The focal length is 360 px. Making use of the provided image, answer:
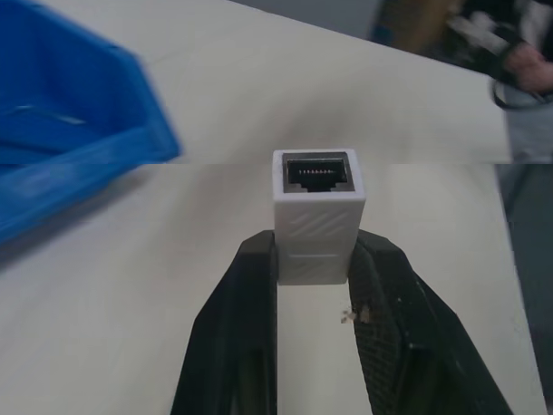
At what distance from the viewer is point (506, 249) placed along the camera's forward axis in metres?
0.270

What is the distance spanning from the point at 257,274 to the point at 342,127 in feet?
1.067

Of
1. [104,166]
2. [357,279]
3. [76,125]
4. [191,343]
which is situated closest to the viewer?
[191,343]

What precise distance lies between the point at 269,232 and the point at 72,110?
0.891 feet

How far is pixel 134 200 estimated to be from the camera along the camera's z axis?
0.822ft

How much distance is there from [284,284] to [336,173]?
0.035 m

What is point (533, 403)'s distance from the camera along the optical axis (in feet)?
0.617

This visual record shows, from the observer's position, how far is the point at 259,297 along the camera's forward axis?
0.219ft

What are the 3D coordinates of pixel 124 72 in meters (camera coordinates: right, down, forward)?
(-0.097, -0.086, 0.229)

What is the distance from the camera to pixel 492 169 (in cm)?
36.4

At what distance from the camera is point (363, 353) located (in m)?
0.080

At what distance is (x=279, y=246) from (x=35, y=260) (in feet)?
0.602

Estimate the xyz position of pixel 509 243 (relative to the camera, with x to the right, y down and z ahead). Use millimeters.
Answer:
(183, 28, 277)

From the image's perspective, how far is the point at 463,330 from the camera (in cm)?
6.3

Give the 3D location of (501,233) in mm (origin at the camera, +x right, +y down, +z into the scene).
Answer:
(181, 21, 284)

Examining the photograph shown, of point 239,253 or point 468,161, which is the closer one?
point 239,253

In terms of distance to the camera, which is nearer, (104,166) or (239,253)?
(239,253)

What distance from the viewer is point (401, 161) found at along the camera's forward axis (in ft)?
1.124

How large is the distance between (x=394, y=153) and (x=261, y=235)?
0.292m

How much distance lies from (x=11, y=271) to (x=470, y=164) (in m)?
0.388

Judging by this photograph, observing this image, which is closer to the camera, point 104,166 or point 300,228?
point 300,228

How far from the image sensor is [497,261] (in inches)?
10.23

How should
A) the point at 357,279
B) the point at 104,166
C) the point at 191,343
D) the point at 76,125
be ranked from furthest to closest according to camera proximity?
the point at 76,125 > the point at 104,166 > the point at 357,279 > the point at 191,343
